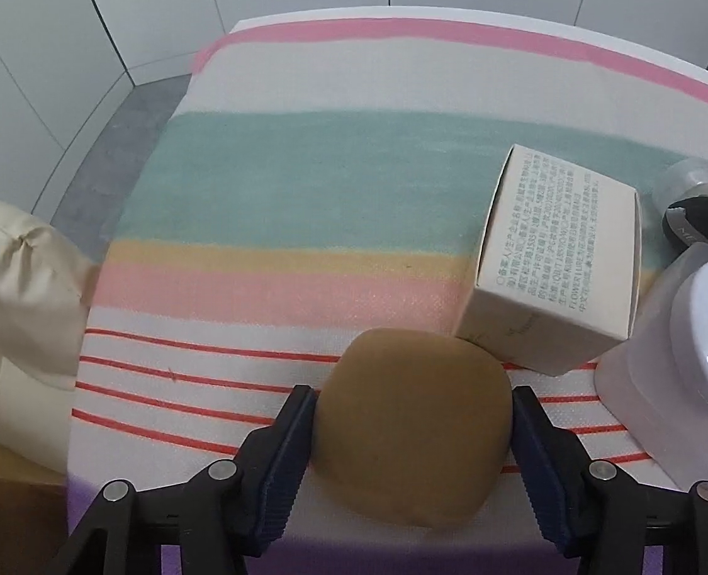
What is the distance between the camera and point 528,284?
3.32 inches

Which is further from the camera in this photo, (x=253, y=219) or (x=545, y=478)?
(x=253, y=219)

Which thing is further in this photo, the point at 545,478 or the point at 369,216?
the point at 369,216

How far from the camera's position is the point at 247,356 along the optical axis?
13.6cm

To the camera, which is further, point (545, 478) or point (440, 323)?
point (440, 323)

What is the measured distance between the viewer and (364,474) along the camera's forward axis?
0.101m

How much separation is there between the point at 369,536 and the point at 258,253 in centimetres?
11.2

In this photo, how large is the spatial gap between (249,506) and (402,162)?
0.481 feet

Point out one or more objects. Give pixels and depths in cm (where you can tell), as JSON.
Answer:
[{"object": "rounded tan sponge", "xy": [413, 426], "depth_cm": 10.4}, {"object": "beige carton", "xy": [557, 262], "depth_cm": 8.5}, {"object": "clear plastic stand", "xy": [652, 407]}]

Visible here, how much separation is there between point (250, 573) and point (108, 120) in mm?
1357

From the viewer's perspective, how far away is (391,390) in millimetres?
109

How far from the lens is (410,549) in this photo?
10.3 cm

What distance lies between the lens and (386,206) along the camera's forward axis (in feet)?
0.514

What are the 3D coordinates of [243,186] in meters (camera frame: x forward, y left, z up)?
(0.169, 0.052, 0.046)

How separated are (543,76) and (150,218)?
0.766ft

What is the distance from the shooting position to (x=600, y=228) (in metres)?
0.086

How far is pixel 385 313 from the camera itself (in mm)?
137

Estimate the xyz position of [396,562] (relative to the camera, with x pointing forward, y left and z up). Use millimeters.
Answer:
(102, -10, -89)
